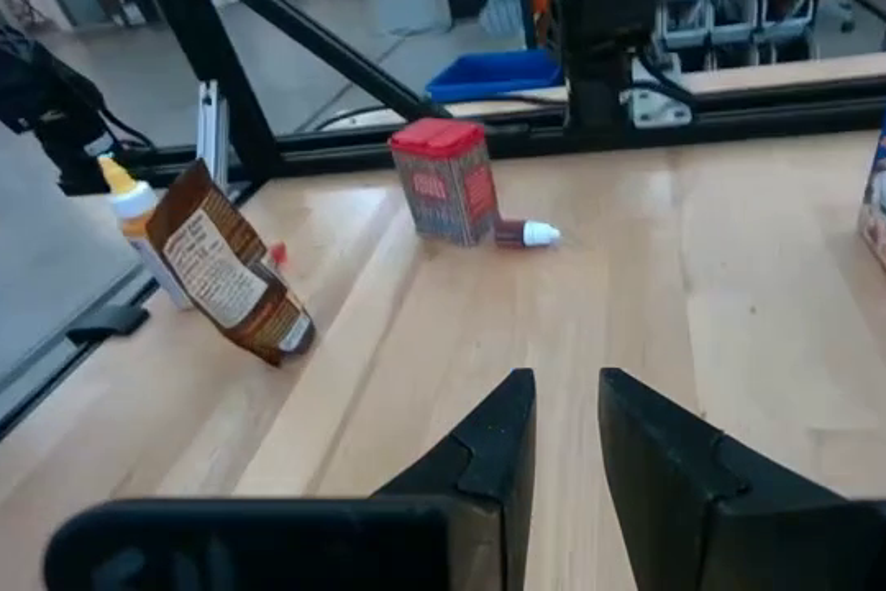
If a divider were set up midway between the brown packet at (205,240) and the tiny bottle at (519,232), which compartment would the tiny bottle at (519,232) end up in, from the camera's view: right or left? right
Suppose the tiny bottle at (519,232) stays put and the yellow squeeze bottle at (133,197) is blown away from it. Would the yellow squeeze bottle at (133,197) drift to the right in the photo? no
Should a hand pushing the brown packet at (205,240) toward the gripper rest on its right side, camera's view? no
Would the horizontal pixel coordinate of the centre be larger than that of the yellow squeeze bottle at (133,197)? yes
